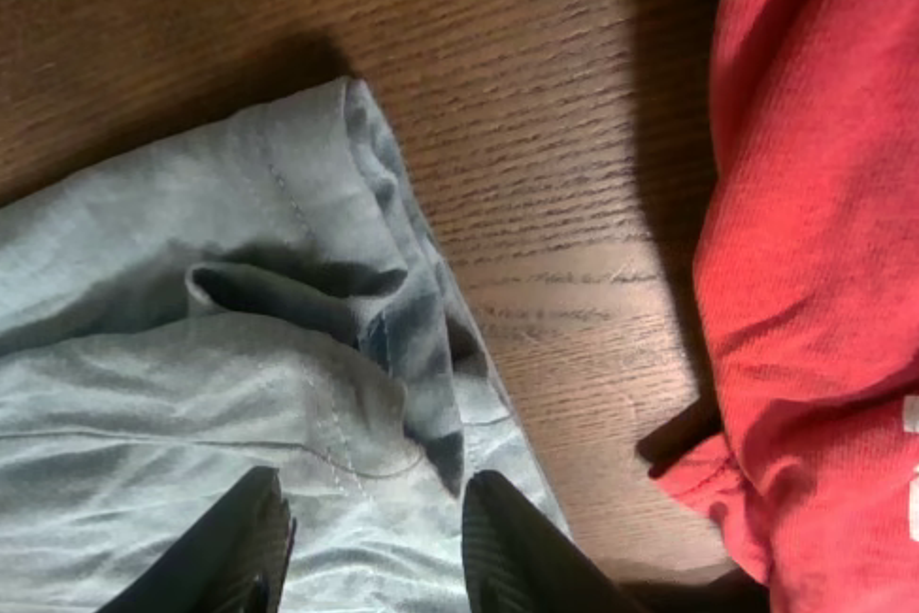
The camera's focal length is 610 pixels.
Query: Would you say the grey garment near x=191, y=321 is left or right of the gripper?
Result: left
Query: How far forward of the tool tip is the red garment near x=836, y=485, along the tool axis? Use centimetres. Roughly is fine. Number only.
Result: 3
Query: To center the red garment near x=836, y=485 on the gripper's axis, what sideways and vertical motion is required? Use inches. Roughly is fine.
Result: 4 right; 1 down
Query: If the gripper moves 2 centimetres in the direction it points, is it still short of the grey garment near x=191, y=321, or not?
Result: Yes.
